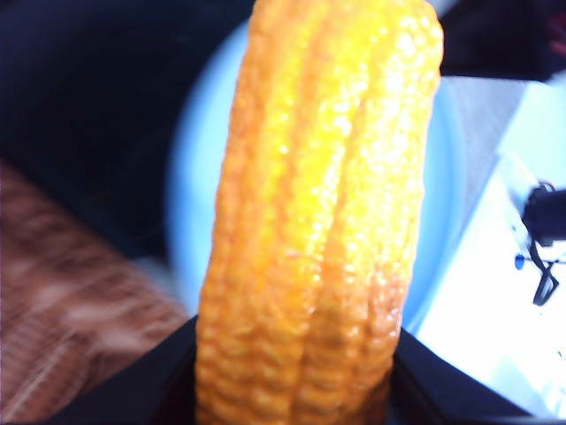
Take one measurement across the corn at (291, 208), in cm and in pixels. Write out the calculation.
True size ≈ 4.1 cm
Endpoints: (216, 197), (417, 229)
Size in the image = √((417 - 216)² + (229 - 197)²) = 204 px
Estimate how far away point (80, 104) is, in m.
0.234
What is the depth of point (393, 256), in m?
0.077
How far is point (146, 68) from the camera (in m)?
0.255
